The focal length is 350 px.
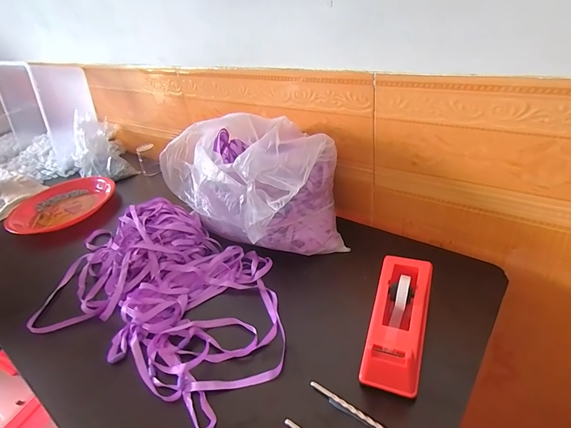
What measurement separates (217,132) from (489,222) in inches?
17.90

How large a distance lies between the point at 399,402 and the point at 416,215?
1.003 feet

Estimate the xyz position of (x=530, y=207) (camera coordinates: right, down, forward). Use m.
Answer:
(0.330, -0.009, 0.473)

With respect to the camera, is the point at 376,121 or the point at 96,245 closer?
the point at 376,121

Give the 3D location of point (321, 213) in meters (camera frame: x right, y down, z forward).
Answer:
(0.059, -0.001, 0.578)

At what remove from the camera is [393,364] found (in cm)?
35.2

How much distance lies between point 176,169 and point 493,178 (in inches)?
19.33

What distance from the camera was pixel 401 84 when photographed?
0.489 metres

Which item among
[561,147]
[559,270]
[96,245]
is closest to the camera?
[561,147]

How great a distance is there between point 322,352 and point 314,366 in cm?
2.4

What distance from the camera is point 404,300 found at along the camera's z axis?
0.400m

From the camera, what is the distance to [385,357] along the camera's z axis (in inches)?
13.91

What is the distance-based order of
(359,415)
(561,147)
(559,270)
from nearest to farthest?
(359,415) → (561,147) → (559,270)

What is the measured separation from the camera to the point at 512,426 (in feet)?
2.460

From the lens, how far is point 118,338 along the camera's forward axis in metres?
0.487

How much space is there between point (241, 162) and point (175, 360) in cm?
27.5

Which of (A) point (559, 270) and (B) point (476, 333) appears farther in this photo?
(A) point (559, 270)

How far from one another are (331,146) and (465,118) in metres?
0.188

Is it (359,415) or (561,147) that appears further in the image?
(561,147)

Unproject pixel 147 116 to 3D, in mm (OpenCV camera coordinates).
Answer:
(-430, -303, 1097)

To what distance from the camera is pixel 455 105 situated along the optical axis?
0.460 m

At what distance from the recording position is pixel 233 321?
491mm

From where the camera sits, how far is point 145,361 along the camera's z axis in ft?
1.489
